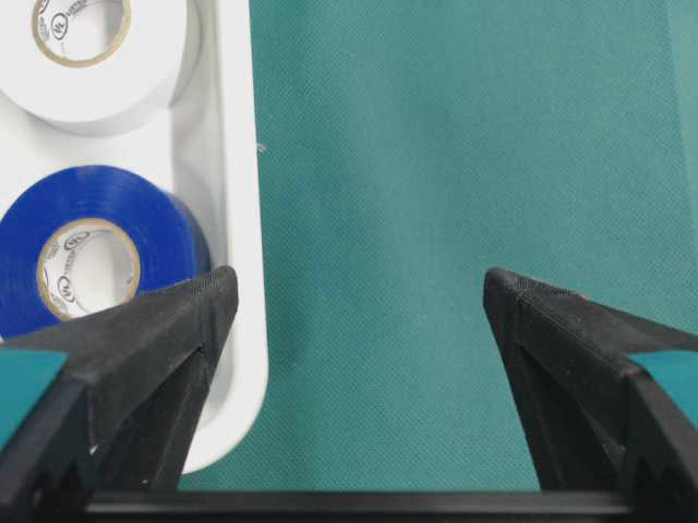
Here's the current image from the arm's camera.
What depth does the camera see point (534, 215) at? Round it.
24 centimetres
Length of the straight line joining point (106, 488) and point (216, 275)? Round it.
5 centimetres
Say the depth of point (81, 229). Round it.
24 centimetres
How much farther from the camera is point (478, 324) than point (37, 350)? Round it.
14 centimetres
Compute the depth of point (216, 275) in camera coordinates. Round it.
15 centimetres
